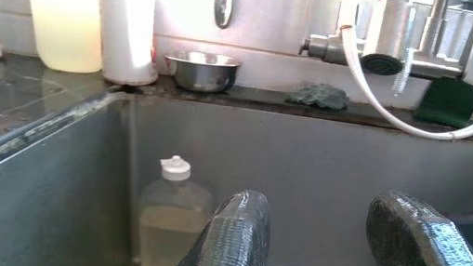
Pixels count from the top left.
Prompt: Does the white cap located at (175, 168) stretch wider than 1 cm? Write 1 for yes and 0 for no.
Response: 1

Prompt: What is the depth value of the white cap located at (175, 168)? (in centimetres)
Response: Depth: 38.0 cm.

